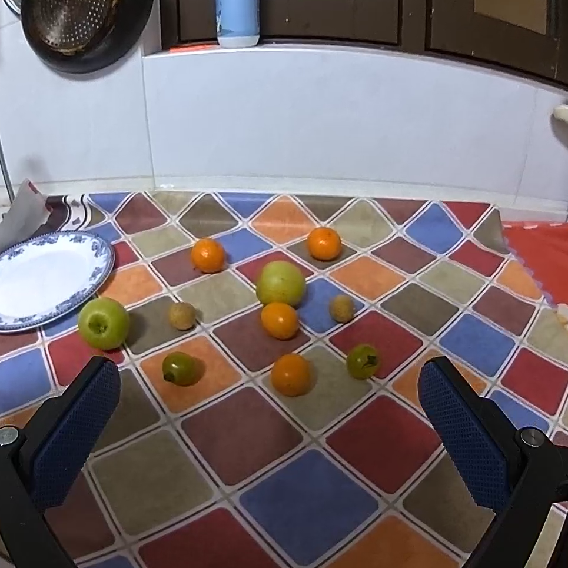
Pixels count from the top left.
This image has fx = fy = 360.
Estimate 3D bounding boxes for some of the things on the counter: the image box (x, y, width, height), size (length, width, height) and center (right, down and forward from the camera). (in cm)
orange fruit: [271, 353, 41, 44]; [2.9, 2.5, 2.5]; [0.6, 7.7, 28.8] cm
green tomato: [162, 352, 37, 35]; [2.8, 1.8, 2.3]; [-8.5, 7.6, 28.8] cm
green tomato: [346, 344, 34, 36]; [2.7, 1.8, 2.4]; [6.6, 7.0, 29.9] cm
orange fruit: [260, 302, 39, 38]; [3.0, 2.4, 2.7]; [-0.5, 3.8, 33.6] cm
small brown fruit: [168, 302, 28, 29]; [2.2, 1.6, 2.1]; [-9.8, 3.5, 34.2] cm
small brown fruit: [329, 294, 26, 30]; [2.1, 1.8, 2.1]; [5.8, 2.8, 35.7] cm

